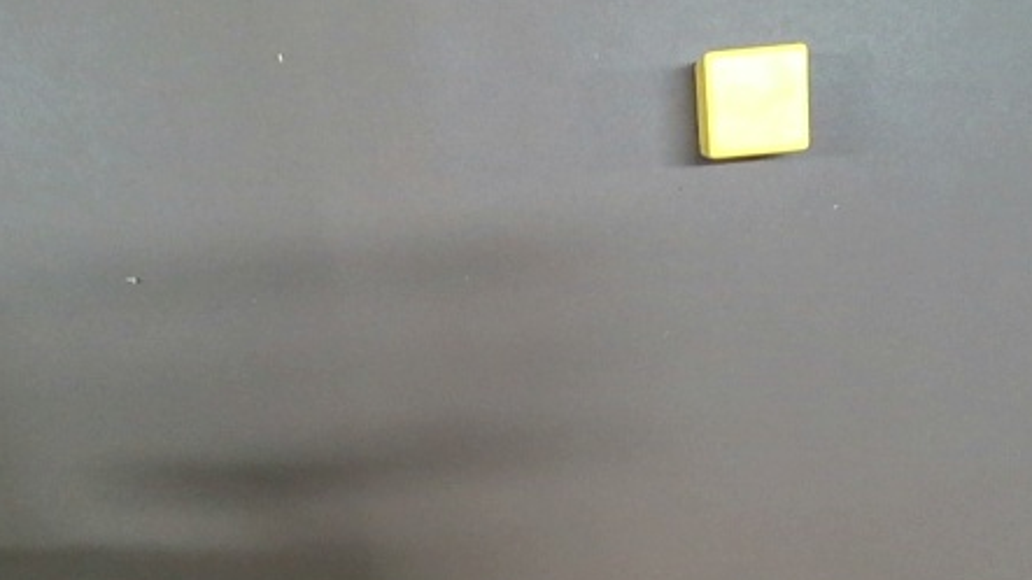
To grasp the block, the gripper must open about 6 centimeters.
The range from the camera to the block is 45 centimeters.
